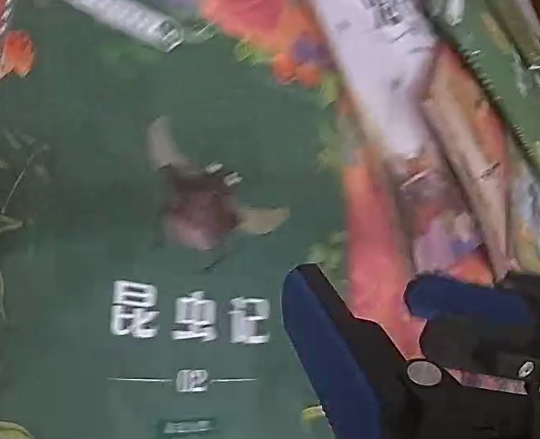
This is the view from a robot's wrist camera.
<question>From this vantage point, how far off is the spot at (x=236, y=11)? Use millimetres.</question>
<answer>223 mm</answer>
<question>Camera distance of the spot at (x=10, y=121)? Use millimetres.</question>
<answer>134 mm</answer>
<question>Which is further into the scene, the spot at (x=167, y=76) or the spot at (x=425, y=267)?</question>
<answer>the spot at (x=425, y=267)</answer>
